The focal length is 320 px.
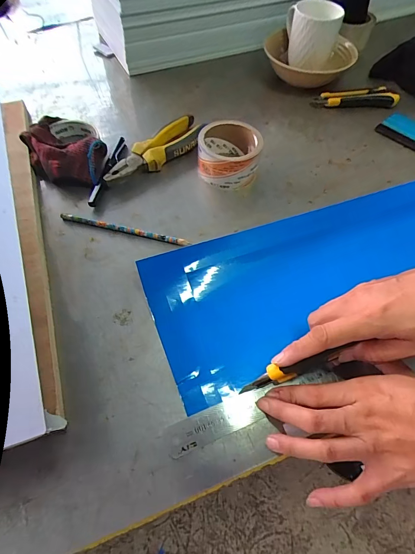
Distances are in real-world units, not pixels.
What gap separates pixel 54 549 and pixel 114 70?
72.5 centimetres

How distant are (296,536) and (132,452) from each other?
83.1cm

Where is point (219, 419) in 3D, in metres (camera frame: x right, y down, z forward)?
(0.012, 0.135, 0.305)

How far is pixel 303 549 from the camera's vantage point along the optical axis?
2.742 feet

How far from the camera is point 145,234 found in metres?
0.41

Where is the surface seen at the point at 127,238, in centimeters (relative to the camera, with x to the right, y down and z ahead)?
(-10.3, -4.9, 41.2)

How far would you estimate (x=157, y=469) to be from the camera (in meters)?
0.28

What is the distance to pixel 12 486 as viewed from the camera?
272 millimetres

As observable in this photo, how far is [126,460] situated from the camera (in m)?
0.29

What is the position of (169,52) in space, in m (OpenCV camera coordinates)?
(-0.074, -0.433, 0.619)

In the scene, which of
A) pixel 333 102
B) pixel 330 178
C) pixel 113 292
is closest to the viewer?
pixel 113 292

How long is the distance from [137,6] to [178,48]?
105 millimetres

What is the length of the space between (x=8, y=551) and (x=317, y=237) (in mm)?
428

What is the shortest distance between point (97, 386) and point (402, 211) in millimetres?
450

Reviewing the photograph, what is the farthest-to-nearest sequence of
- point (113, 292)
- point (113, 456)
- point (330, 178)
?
1. point (330, 178)
2. point (113, 292)
3. point (113, 456)

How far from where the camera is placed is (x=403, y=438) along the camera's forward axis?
0.25m

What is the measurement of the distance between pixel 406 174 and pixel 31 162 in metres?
0.56

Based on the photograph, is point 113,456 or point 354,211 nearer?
point 113,456

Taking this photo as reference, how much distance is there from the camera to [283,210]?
0.45 m

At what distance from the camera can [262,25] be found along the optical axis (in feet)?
2.15

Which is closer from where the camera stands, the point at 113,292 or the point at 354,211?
the point at 113,292

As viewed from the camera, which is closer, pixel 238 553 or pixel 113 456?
pixel 113 456

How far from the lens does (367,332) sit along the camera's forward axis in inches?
10.45
